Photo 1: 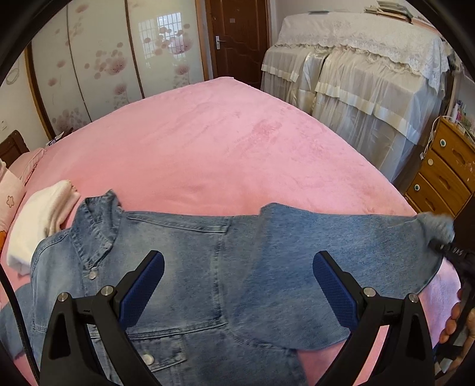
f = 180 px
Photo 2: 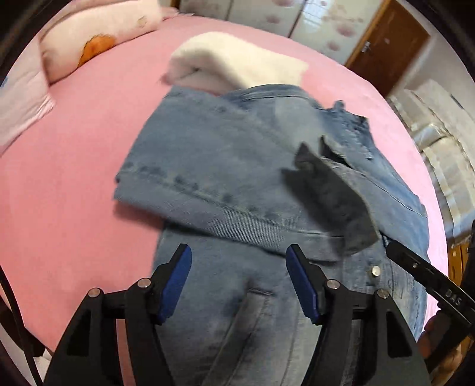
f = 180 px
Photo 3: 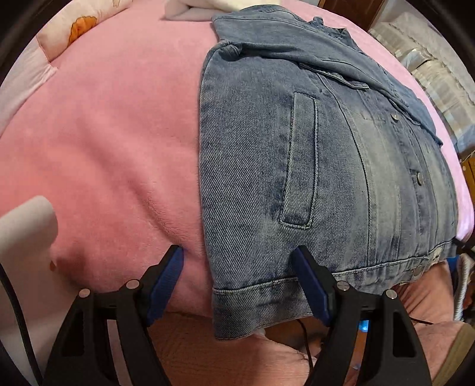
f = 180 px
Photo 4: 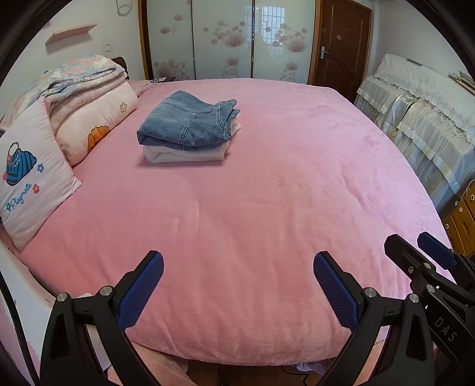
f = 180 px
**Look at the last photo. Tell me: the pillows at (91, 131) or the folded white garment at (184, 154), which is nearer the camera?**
folded white garment

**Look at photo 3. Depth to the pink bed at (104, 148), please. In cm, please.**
11.6

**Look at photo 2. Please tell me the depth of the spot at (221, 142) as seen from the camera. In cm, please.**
19.8

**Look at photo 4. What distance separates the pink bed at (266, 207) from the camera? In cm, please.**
39.9

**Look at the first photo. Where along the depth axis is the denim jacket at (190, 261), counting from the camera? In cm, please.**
25.3

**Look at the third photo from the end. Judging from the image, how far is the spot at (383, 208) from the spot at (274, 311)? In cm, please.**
26.9

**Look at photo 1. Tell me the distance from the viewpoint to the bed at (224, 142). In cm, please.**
46.3

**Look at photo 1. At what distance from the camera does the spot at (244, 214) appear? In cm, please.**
30.4

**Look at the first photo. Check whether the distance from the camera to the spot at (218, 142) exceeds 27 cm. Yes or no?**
Yes.

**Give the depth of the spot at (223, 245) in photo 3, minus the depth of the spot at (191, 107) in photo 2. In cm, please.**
-10.4

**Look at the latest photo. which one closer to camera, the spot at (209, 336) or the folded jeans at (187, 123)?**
spot at (209, 336)

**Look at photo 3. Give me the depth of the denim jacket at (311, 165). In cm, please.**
12.5

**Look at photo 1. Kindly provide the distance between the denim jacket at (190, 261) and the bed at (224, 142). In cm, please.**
32.3

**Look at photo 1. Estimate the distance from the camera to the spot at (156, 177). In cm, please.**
39.7

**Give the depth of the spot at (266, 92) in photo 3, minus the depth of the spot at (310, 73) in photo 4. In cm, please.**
-152.2

